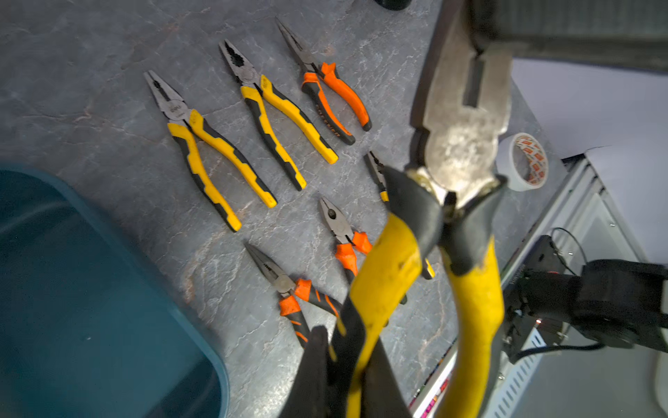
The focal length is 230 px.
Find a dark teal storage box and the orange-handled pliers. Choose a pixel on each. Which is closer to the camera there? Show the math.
Dark teal storage box: pixel (105, 351), depth ≈ 20.3 cm
Orange-handled pliers: pixel (311, 87), depth ≈ 28.5 cm
Depths: 20.3 < 28.5
Answer: dark teal storage box
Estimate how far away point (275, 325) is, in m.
0.253
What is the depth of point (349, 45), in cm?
33.3
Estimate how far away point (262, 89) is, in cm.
26.7
